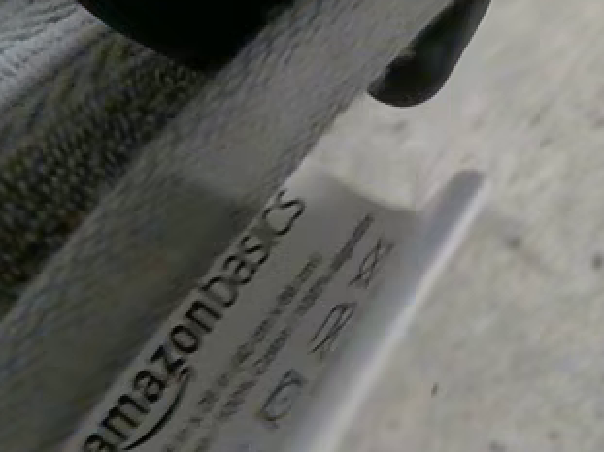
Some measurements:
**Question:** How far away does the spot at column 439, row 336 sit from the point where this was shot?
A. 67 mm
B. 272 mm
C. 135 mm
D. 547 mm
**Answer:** D

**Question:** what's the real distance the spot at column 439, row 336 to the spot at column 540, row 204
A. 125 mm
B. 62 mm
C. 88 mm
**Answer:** A

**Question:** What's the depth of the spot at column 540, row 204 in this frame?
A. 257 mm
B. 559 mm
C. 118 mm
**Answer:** B

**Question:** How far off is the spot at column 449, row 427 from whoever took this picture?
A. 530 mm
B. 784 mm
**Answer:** A

